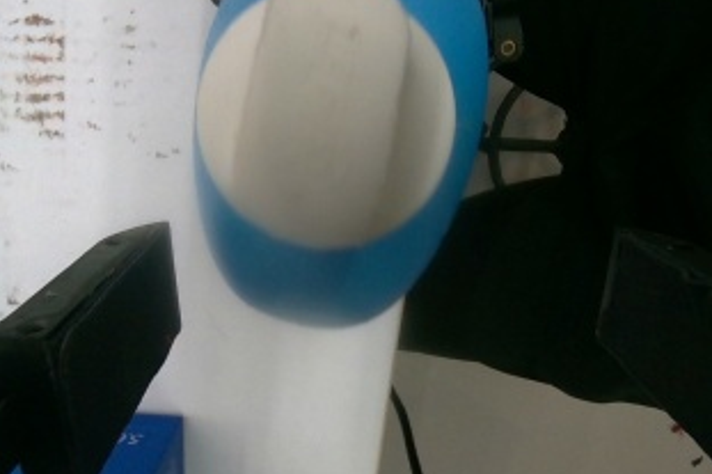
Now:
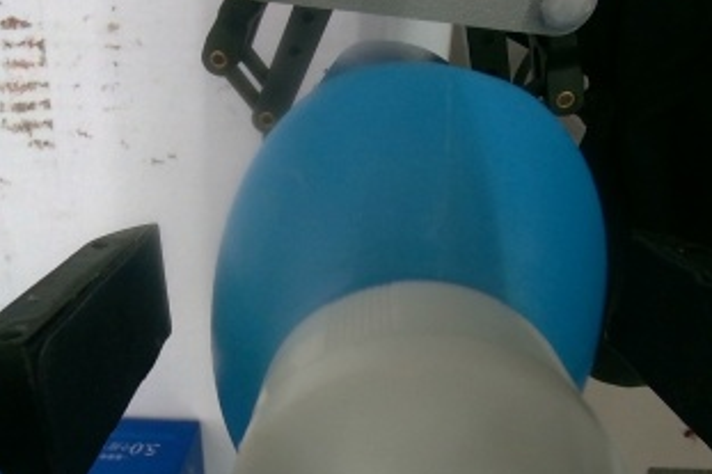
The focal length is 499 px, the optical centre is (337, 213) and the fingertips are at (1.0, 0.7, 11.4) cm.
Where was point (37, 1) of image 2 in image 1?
[62, 1]
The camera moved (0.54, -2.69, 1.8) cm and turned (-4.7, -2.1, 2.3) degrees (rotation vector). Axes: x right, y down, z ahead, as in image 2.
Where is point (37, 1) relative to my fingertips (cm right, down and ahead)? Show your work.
Same point in image 1: (62, 1)
Lens distortion: small
Without the rotation = (62, 1) rotated by (4.7, 2.1, -2.3) degrees = (66, -33)
Shift in y = -33 − 1 = -34 px
Pixels from centre = -33 − 213 = -246 px
Depth = (focal length × move down − pixels from centre × move ahead) ÷ shift = (499 × (-2.69) − (-246) × 1.8) ÷ (-34) = (-1342.31 − (-442.8)) ÷ (-34) = -899.51 ÷ (-34) = 26.5 cm
Right of the camera ≈ -16.1 cm
Down from the camera ≈ -11.4 cm
Offset = (right, down, depth) − fingertips = (-16.1, -11.4, 26.5) − (1.0, 0.7, 11.4) = (-17.1, -12.1, 15.1) cm
Between the fingers? no
